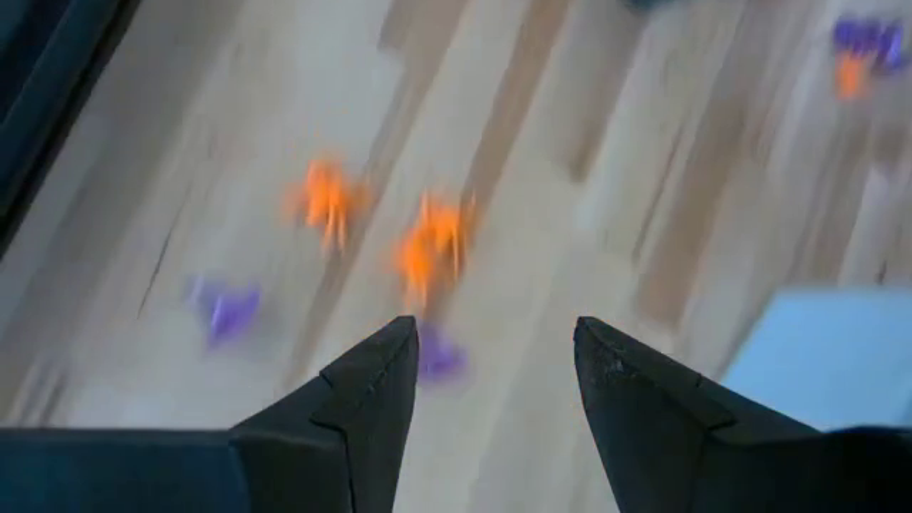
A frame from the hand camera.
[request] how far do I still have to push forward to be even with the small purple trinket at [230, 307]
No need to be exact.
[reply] approx. 0.05 m
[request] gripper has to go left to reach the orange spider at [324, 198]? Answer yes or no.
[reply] yes
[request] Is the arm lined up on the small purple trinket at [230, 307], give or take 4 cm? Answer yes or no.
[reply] no
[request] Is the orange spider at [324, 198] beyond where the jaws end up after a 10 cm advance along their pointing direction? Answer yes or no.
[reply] no
